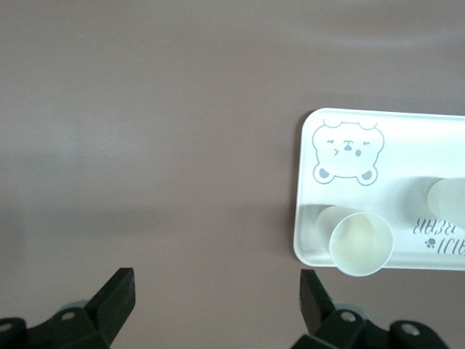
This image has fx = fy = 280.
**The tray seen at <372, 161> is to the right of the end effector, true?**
yes

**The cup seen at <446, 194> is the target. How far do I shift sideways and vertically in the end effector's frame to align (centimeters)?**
right by 29 centimeters, up by 2 centimeters

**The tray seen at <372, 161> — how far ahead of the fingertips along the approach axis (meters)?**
0.24 meters

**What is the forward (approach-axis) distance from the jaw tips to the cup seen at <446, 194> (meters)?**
0.21 meters

